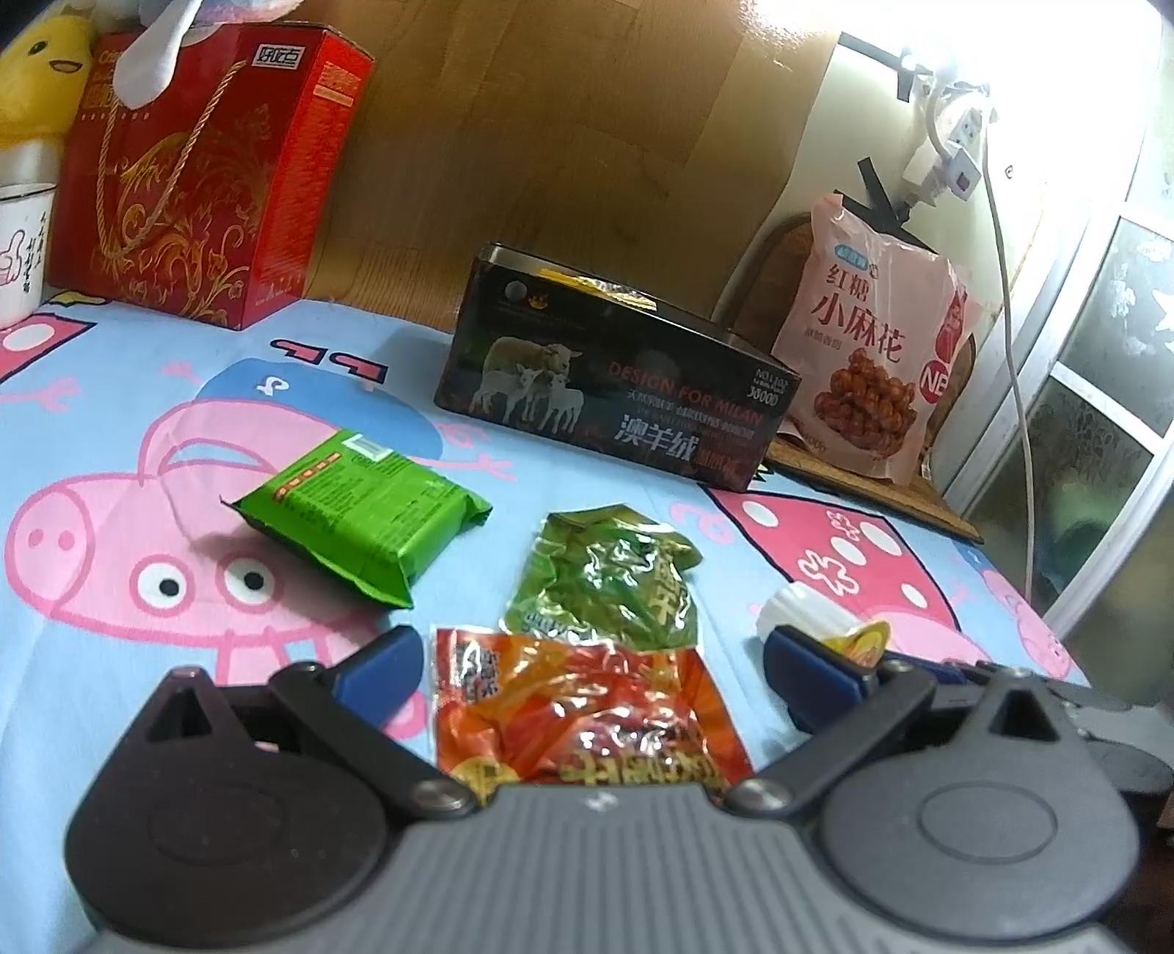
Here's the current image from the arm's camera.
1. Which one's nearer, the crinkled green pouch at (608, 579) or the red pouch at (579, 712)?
The red pouch.
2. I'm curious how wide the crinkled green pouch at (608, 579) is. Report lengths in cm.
Probably around 6.5 centimeters.
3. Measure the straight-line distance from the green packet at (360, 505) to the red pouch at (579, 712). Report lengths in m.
approx 0.092 meters
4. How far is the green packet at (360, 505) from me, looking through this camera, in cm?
Around 16.2 centimeters.
